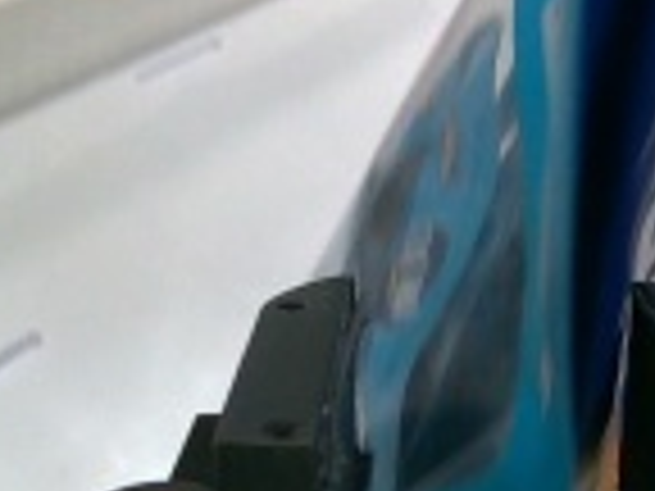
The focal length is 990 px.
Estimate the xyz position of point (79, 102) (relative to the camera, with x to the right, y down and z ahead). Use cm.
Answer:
(-7.1, -4.0, 29.6)

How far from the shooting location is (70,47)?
0.291 m

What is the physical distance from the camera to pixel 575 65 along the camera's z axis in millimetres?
95

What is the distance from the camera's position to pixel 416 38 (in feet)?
1.174

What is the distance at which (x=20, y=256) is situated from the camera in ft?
0.844

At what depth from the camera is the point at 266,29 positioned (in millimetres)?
339

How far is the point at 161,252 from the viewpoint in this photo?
0.883 feet

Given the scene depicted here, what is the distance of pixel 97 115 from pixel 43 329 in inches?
2.99

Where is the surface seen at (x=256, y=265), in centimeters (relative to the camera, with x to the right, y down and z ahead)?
(-1.9, 0.6, 27.4)

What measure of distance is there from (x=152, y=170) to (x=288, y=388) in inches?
8.25

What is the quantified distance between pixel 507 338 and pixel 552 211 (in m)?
0.018

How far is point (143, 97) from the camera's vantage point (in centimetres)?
30.4

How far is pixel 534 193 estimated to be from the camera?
10.1 cm

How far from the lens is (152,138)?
11.60 inches

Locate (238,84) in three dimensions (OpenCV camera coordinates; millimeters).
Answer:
(-27, -50, 319)
